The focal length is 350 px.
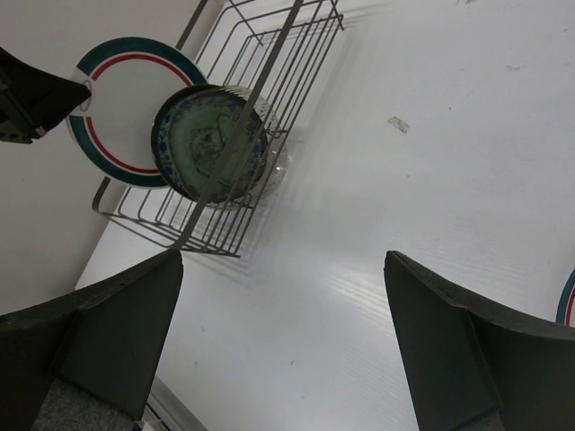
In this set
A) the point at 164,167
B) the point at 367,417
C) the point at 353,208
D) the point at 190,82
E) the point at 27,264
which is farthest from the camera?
the point at 27,264

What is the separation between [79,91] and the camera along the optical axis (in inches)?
13.77

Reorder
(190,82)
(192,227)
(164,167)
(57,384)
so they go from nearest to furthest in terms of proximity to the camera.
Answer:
(57,384) → (192,227) → (164,167) → (190,82)

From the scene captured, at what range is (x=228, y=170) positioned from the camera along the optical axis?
0.43 m

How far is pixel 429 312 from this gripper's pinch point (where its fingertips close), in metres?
0.07

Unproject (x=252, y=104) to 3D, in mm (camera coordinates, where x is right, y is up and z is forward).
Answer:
(-47, 116, 379)

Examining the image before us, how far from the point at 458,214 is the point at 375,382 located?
16.3 cm

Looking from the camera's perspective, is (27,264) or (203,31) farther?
(203,31)

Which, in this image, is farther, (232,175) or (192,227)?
(232,175)

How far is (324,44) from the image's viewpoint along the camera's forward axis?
1.706ft

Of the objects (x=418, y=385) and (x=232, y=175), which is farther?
(x=232, y=175)

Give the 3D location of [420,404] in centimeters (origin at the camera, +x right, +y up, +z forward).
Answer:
(3.8, -5.8, 10.6)

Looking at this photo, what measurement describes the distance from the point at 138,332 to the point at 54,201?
67.7 cm

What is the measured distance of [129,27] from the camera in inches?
27.01

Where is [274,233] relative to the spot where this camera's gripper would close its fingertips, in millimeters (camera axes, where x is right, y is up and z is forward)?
(-20, -6, 280)

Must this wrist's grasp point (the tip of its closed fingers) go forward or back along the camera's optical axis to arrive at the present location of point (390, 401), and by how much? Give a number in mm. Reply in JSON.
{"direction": "forward", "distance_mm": 135}

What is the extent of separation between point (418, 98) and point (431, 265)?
0.19m

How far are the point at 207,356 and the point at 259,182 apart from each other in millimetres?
222

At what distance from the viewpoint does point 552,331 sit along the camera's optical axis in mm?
66

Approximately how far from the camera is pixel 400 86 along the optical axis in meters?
0.41

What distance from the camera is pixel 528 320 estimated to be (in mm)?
77

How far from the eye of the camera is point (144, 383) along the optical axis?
113 mm

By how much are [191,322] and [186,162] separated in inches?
8.02

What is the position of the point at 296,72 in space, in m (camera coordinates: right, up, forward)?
(0.002, 0.213, 0.531)

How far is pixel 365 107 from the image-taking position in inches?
16.80

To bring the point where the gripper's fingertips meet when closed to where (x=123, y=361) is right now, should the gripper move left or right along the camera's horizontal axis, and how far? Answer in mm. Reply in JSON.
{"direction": "left", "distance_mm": 43}

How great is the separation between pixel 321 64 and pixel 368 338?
0.38 meters
